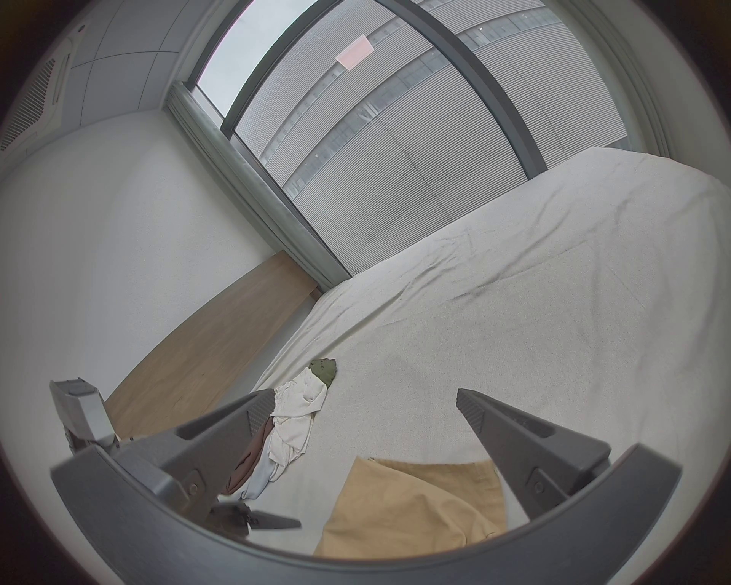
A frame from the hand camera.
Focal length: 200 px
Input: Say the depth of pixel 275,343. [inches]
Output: Somewhere near 44 inches.
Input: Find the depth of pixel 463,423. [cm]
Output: It's about 22 centimeters away.
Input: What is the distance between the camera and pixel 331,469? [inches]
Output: 11 inches, roughly.
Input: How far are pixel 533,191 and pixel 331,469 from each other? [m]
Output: Best guess: 1.08 meters.
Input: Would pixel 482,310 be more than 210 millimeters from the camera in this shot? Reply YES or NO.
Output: YES
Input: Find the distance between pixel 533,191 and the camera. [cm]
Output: Depth: 58 centimeters.
